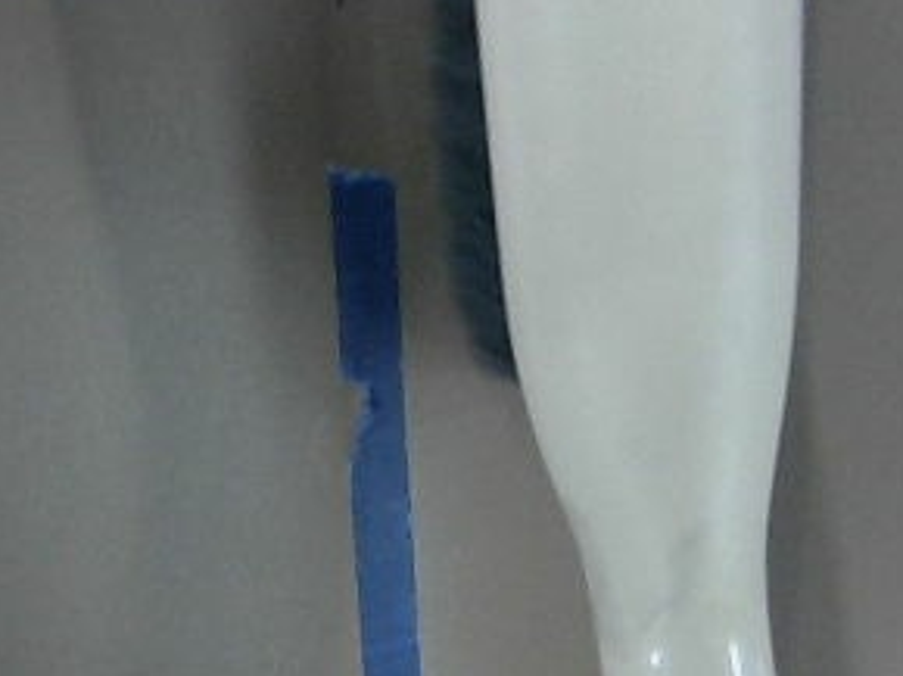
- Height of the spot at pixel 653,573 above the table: 5 centimetres
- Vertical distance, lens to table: 24 centimetres
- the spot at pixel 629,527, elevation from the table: 5 centimetres
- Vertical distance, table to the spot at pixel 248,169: 0 centimetres
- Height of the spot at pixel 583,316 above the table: 5 centimetres
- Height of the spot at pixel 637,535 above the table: 5 centimetres
